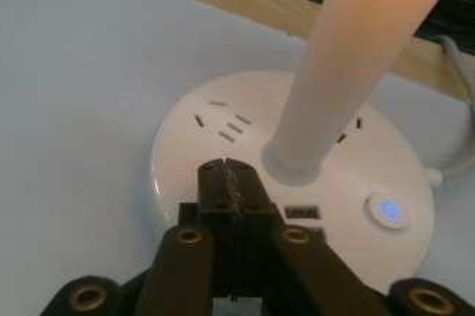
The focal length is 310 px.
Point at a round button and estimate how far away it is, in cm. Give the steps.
Location: (386, 210)
Edge pixels: (366, 211), (408, 211)
Apparent size = 408 - 366 = 42 px
Physical size: about 1.6 cm
Distance from the camera = focal length * physical size / apparent size = 310 * 1.6 / 42 = 11.8 cm
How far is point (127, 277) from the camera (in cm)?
12.8
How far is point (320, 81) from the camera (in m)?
0.09
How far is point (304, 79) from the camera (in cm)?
9.2
